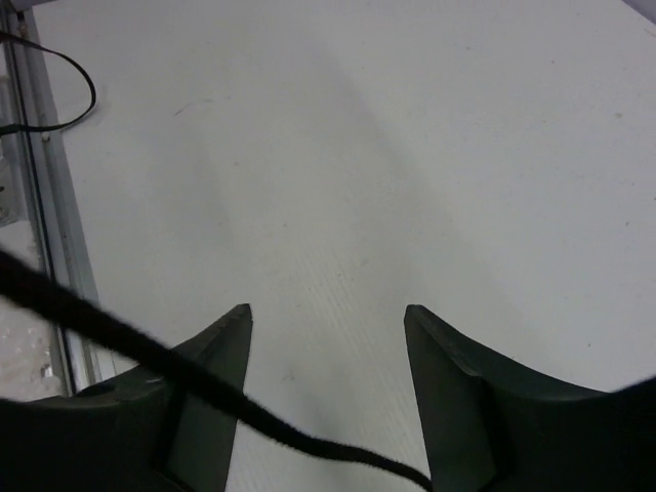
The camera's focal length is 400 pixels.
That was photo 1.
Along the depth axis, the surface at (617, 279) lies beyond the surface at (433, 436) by 23 cm.
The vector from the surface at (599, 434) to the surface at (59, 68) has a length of 57 cm.
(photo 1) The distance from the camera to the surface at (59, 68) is 45 cm.
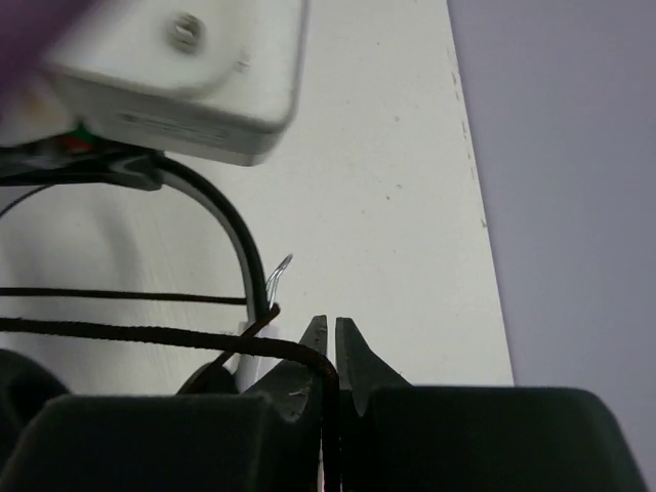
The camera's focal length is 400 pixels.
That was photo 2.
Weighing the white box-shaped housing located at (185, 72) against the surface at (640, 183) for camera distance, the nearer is the white box-shaped housing located at (185, 72).
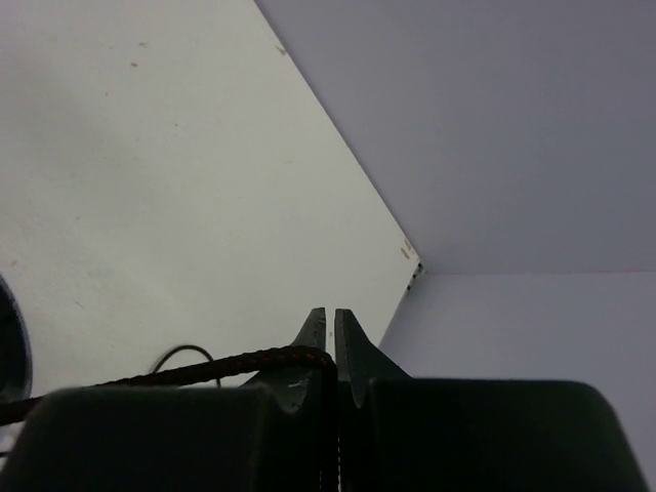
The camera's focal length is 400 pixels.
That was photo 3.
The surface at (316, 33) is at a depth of 55 cm.
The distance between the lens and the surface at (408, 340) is 71 cm.
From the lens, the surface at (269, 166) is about 56 cm away.
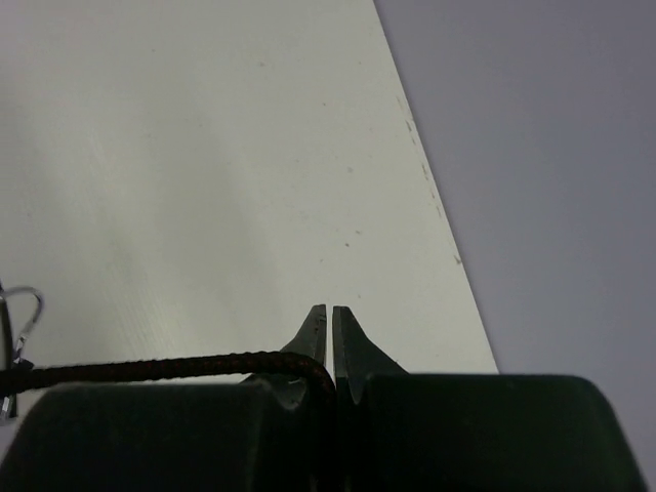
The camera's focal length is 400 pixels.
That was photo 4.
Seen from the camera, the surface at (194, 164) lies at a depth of 46 cm.
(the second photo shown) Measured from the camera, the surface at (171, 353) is 38 cm away.
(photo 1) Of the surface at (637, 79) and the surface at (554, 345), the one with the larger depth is the surface at (637, 79).
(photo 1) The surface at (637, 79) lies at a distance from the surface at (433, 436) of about 54 cm.
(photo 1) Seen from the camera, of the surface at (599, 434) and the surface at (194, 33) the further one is the surface at (194, 33).
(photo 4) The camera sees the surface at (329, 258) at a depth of 54 cm.
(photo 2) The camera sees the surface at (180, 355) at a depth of 38 cm.
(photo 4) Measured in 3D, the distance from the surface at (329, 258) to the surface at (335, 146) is 16 cm.
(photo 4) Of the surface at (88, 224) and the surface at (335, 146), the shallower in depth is the surface at (88, 224).
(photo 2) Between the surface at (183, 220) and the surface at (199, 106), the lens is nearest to the surface at (199, 106).
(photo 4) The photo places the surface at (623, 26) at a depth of 42 cm.
